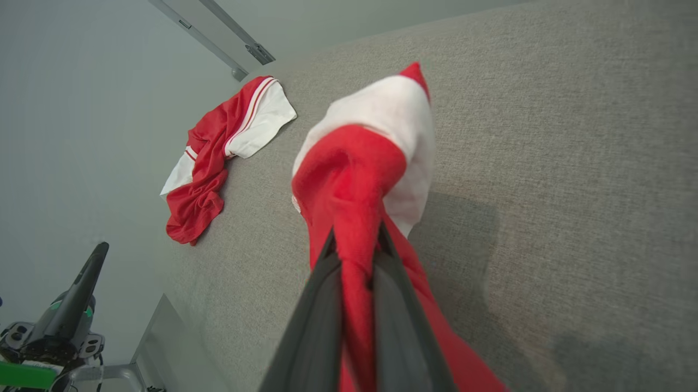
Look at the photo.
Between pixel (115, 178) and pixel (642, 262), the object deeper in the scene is pixel (115, 178).
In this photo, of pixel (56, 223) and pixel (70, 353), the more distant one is pixel (56, 223).
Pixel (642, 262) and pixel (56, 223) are 113.8 cm apart.
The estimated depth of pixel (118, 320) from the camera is 87.8 cm.
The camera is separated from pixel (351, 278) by 7.2 cm.
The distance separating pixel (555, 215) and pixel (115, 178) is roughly 105.2 cm.
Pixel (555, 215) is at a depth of 15.6 cm.
